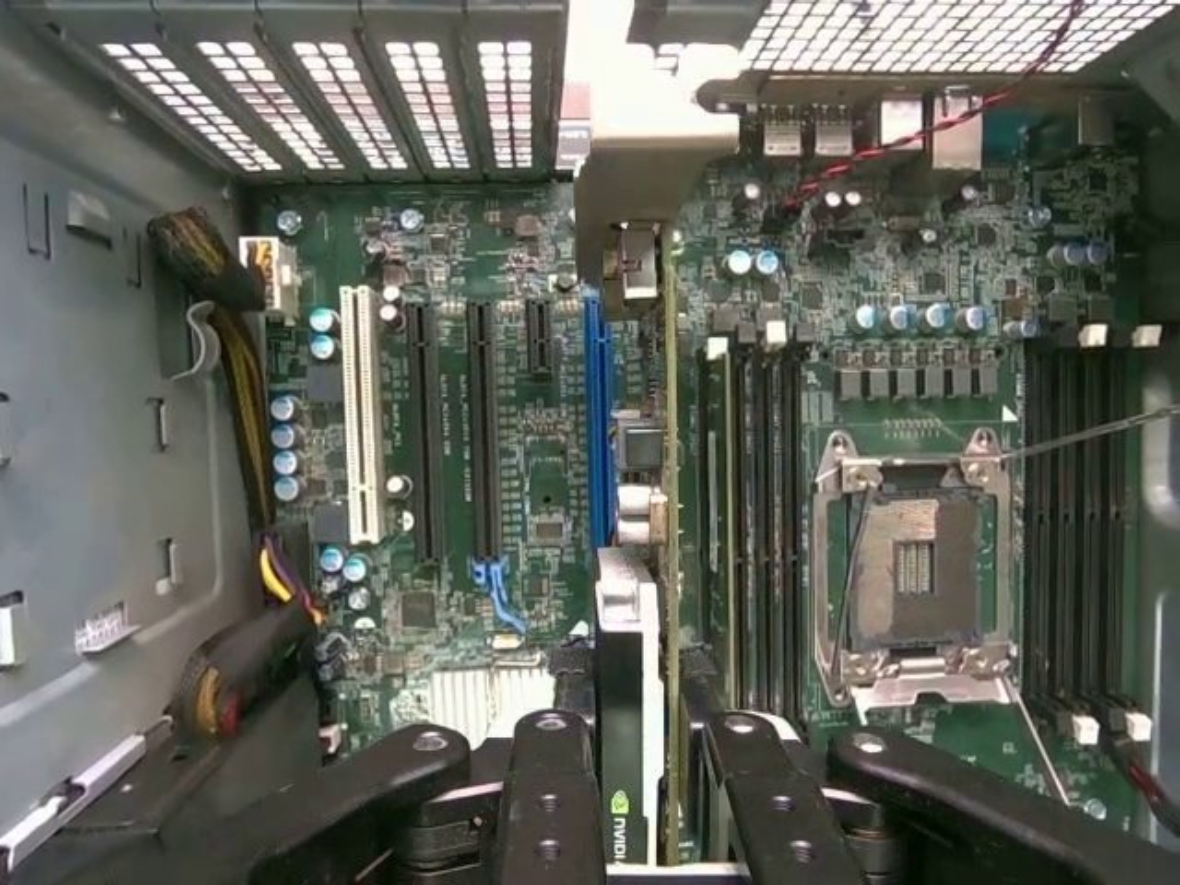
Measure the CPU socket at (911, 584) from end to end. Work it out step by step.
True span ≈ 8.9 cm
Edges: (908, 456), (915, 701)
Apparent span = √((915 − 908)² + (701 − 456)²) = 245 px
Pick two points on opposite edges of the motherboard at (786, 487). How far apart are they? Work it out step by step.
True span ≈ 31.0 cm
Edges: (275, 487), (1131, 487)
Apparent span = 1131 − 275 = 856 px
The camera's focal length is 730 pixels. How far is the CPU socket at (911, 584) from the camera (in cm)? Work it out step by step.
Depth = focal length × true span ÷ apparent span = 730 × 8.9 ÷ 245 = 26.5 cm
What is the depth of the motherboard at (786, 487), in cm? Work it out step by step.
Depth = focal length × true span ÷ apparent span = 730 × 31.0 ÷ 856 = 26.4 cm
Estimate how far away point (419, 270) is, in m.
0.25
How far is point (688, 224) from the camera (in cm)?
25.9
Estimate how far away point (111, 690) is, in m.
0.17
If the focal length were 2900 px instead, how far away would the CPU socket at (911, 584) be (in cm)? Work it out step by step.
Depth = focal length × true span ÷ apparent span = 2900 × 8.9 ÷ 245 = 105.3 cm
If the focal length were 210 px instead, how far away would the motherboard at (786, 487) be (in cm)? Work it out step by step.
Depth = focal length × true span ÷ apparent span = 210 × 31.0 ÷ 856 = 7.6 cm
